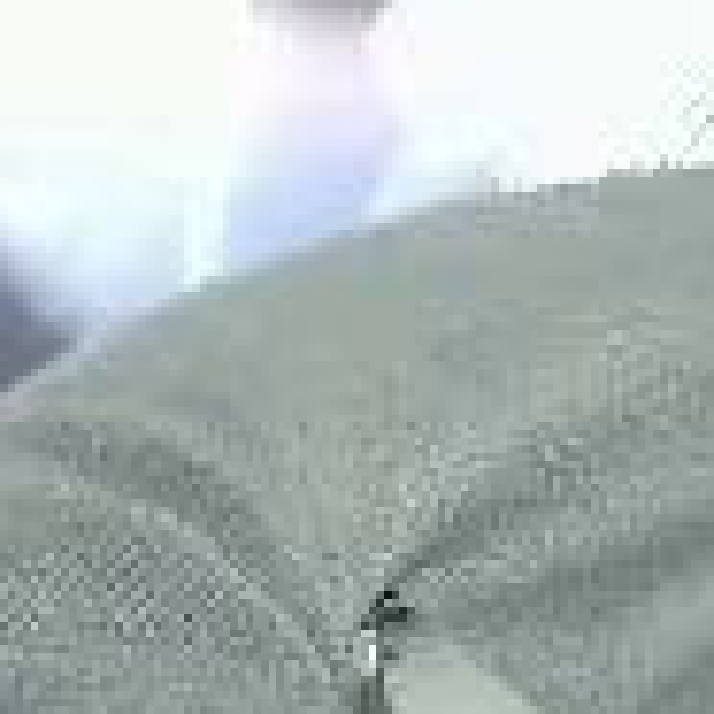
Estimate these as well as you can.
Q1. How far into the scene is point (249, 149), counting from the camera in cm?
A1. 89.0 cm

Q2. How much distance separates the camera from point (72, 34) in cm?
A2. 88.6 cm

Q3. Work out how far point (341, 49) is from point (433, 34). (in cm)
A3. 4.5 cm

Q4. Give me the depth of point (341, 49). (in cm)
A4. 89.2 cm

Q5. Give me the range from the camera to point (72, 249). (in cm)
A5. 86.0 cm

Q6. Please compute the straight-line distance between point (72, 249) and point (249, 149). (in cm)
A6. 10.0 cm

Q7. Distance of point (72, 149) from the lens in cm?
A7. 87.6 cm

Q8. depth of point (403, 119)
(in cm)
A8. 89.2 cm

